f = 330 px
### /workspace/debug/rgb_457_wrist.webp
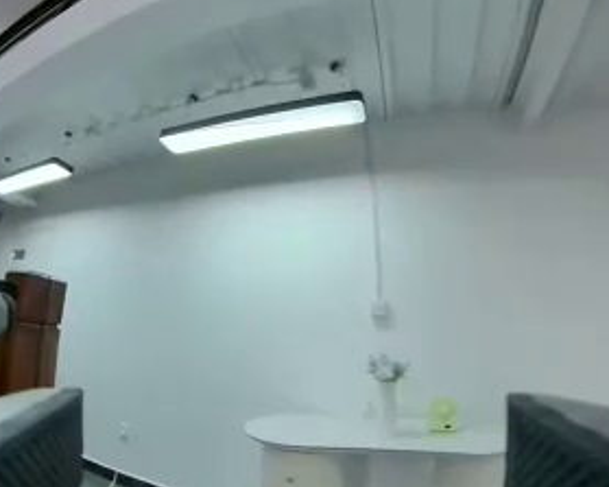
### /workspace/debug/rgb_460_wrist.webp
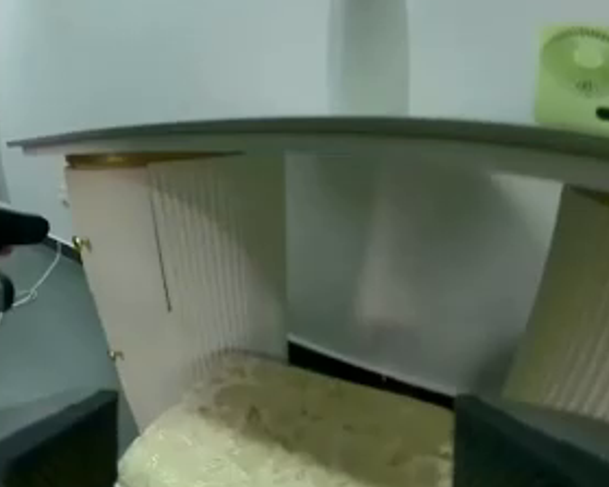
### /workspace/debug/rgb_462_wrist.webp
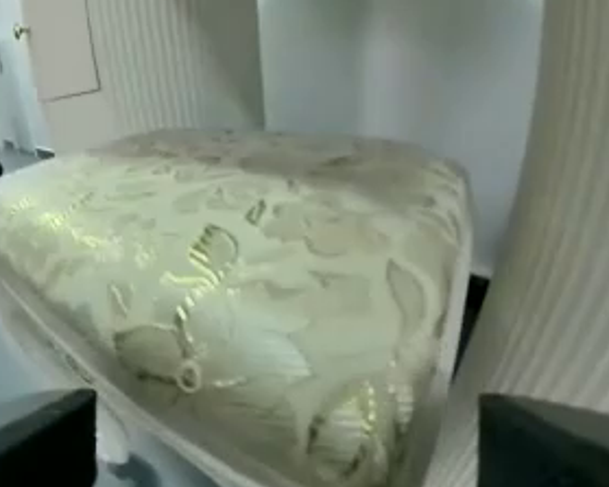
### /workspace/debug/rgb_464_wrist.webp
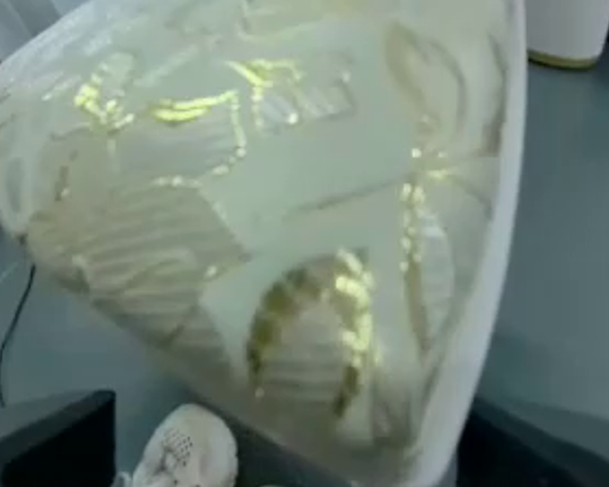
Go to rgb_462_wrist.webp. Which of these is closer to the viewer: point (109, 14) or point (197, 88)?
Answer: Point (109, 14).
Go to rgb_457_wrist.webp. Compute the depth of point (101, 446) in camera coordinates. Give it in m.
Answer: 1.96 m.
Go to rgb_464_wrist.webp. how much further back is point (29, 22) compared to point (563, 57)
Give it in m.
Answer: 1.68 m.
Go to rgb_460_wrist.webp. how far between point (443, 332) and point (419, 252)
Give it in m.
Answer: 0.22 m.
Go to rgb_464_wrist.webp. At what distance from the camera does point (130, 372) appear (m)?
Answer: 0.51 m.
